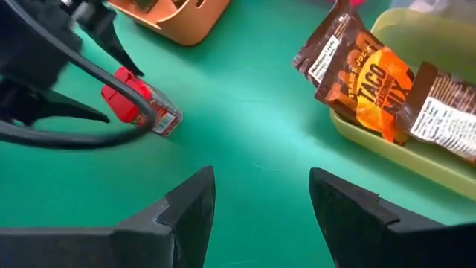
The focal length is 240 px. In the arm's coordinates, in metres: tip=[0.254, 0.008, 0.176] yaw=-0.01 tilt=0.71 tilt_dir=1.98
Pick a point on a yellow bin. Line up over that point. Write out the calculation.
Yellow bin: pixel (415, 144)
Where the gripper would land: (303, 194)
Gap right in the image ≈ 0.116 m
Gap up in the image ≈ 0.047 m
Image right, in the arm's axes = (cos(yaw), sin(yaw)) = (cos(-0.01), sin(-0.01)) = (1.000, -0.010)
Image up, in the arm's axes = (-sin(yaw), cos(yaw)) = (0.010, 1.000)
Move = gap right × image right + gap up × image up = 0.116 × (1.000, -0.010) + 0.047 × (0.010, 1.000) = (0.116, 0.046) m
New position = tip + move = (0.254, 0.008) + (0.116, 0.046) = (0.370, 0.054) m
Distance to move = √(0.116² + 0.046²) = 0.125 m
Lined up before the move (within 0.02 m)? 0.125 ≥ 0.02, so no
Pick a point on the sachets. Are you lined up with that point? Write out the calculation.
Sachets: pixel (372, 77)
Where the gripper would land: (303, 194)
Gap right in the image ≈ 0.075 m
Gap up in the image ≈ 0.101 m
Image right, in the arm's axes = (cos(yaw), sin(yaw)) = (cos(-0.01), sin(-0.01)) = (1.000, -0.010)
Image up, in the arm's axes = (-sin(yaw), cos(yaw)) = (0.010, 1.000)
Move = gap right × image right + gap up × image up = 0.075 × (1.000, -0.010) + 0.101 × (0.010, 1.000) = (0.076, 0.100) m
New position = tip + move = (0.254, 0.008) + (0.076, 0.100) = (0.330, 0.108) m
Distance to move = √(0.076² + 0.100²) = 0.126 m
Lined up (within 0.02 m)? 0.126 ≥ 0.02, so no
